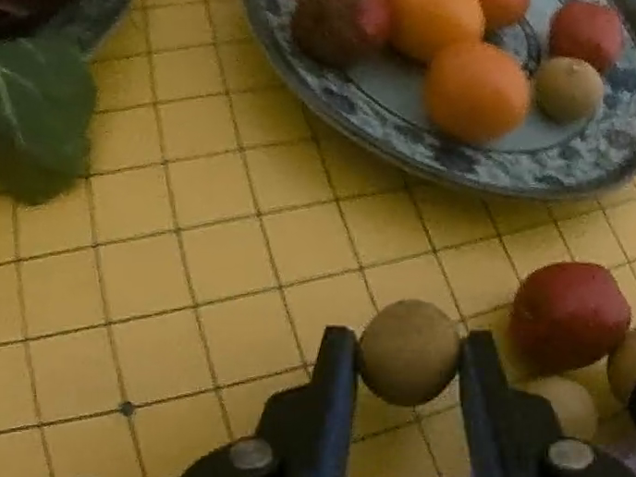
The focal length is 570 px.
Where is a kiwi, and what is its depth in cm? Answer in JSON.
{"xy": [407, 350], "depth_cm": 11.0}
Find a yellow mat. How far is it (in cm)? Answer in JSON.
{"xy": [55, 289], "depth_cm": 12.6}
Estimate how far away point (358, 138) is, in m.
0.154
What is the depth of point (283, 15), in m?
0.181
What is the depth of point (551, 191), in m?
0.169
